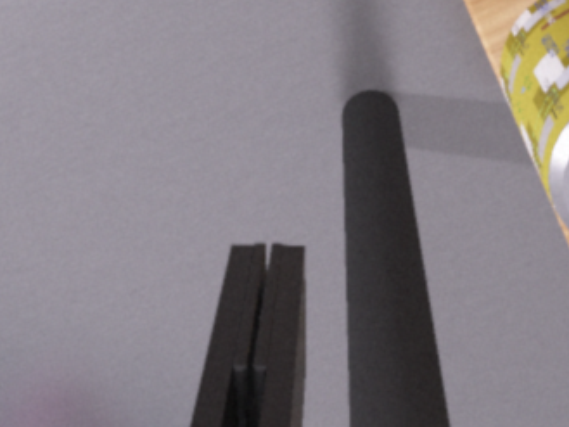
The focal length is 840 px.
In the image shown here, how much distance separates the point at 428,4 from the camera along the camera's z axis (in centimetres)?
120.1

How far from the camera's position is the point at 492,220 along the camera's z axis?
1.387 metres

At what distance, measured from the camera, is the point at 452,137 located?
4.298 ft

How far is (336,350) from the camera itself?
5.084ft

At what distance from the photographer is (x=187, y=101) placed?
4.268ft

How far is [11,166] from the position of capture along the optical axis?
1.377m

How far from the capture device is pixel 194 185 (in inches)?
54.31
